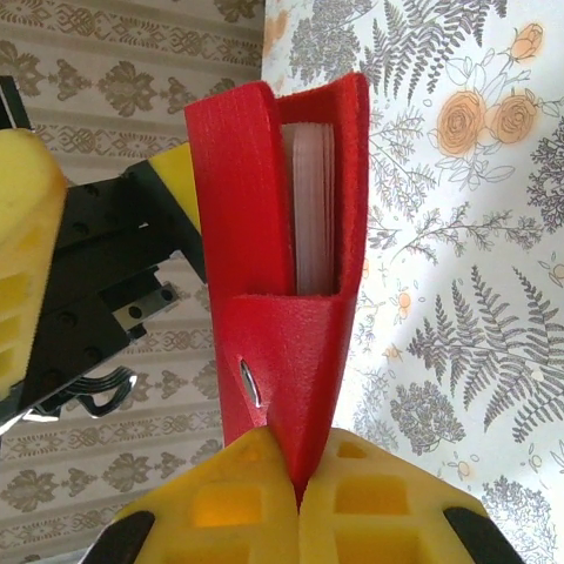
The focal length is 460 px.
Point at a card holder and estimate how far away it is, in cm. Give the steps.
Pixel: (280, 341)
Opposite edges: (276, 99), (309, 476)
Size in pixels = √((309 − 276)² + (476 − 99)²) = 378 px
Actual size ≈ 6.0 cm
Distance from the camera = focal length × actual size ÷ size in pixels = 460 × 6.0 ÷ 378 = 7.3 cm
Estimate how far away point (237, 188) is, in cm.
8.8
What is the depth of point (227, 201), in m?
0.095
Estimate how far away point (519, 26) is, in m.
0.252
